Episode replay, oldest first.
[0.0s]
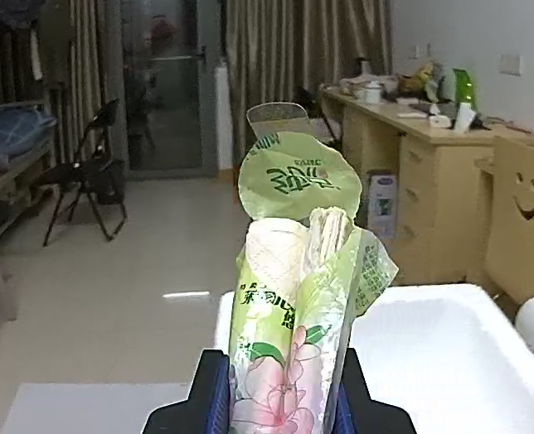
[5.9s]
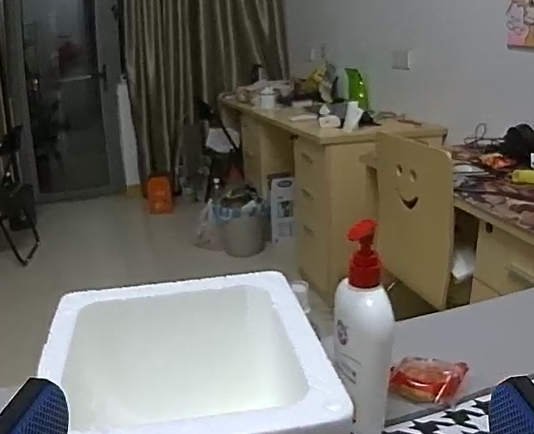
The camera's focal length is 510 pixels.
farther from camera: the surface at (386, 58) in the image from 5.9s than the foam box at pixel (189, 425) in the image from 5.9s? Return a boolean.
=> True
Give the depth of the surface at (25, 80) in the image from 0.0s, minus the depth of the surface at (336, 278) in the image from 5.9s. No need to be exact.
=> 1.3 m.
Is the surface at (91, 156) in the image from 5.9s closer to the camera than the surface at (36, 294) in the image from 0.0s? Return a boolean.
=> False
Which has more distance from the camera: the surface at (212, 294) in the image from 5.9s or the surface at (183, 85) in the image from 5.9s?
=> The surface at (183, 85) in the image from 5.9s.
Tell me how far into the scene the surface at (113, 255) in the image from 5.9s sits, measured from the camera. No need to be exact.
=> 2.8 m.
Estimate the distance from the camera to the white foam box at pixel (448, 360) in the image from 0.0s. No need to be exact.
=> 0.3 m.
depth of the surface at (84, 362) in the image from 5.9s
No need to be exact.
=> 0.3 m.
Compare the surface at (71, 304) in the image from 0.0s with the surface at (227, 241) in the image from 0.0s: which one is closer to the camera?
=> The surface at (71, 304) in the image from 0.0s.
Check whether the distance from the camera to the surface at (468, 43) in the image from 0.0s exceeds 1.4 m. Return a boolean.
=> True
